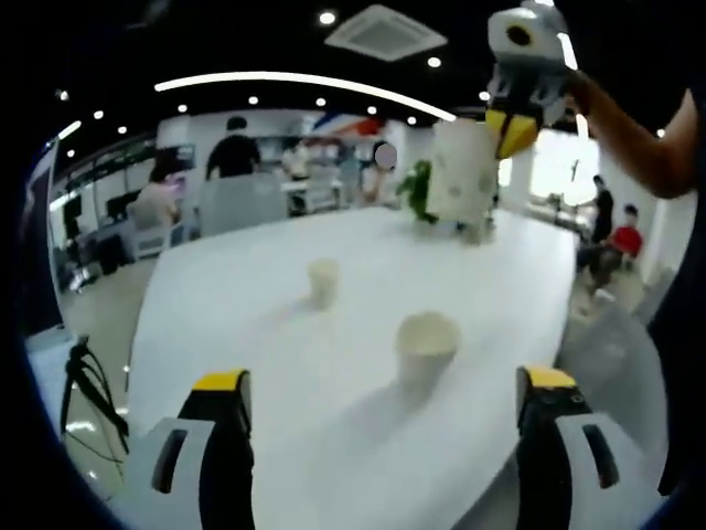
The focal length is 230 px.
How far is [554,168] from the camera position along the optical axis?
370.6 centimetres

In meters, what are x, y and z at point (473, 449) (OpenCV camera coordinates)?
(0.112, 0.208, 0.197)

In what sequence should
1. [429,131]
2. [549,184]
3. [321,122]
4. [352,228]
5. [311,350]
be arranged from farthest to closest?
[429,131] → [321,122] → [549,184] → [352,228] → [311,350]

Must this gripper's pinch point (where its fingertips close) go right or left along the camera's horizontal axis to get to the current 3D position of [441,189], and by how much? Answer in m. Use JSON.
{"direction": "right", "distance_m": 0.056}

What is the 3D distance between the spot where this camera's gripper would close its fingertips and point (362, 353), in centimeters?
24.0

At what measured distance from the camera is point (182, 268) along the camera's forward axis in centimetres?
58.1

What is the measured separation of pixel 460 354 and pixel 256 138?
5.340 meters

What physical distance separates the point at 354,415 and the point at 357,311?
0.226 metres

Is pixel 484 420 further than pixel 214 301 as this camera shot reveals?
No

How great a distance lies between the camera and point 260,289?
19.88 inches

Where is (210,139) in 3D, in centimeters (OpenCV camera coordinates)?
(-332.2, -260.9, 322.0)

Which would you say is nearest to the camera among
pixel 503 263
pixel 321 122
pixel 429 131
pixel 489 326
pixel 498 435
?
pixel 498 435

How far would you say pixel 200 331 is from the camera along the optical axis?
346mm

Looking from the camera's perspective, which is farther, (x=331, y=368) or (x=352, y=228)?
(x=352, y=228)

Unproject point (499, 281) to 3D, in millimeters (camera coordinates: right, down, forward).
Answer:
(342, 28, 598)

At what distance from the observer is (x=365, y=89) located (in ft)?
11.131

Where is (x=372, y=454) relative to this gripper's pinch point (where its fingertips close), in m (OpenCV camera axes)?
(-0.003, 0.151, 0.077)

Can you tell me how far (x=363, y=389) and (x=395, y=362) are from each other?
0.070 meters

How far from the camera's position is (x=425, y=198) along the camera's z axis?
0.850 metres

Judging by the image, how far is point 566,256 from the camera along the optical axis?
0.852 metres

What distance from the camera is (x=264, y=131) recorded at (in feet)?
12.977

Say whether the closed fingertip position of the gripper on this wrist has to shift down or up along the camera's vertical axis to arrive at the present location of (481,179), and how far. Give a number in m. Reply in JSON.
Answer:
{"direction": "up", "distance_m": 0.125}

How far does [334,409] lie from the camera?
0.255 meters

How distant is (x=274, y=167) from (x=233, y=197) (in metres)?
4.187

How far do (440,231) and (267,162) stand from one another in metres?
4.686

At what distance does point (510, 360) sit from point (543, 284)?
393 millimetres
